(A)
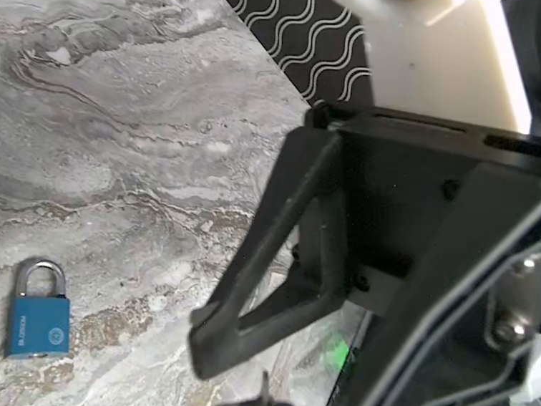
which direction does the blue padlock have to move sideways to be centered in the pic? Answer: right
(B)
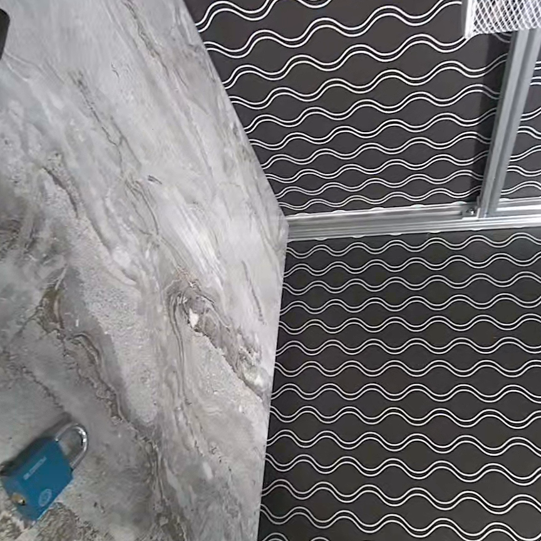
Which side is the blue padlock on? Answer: left
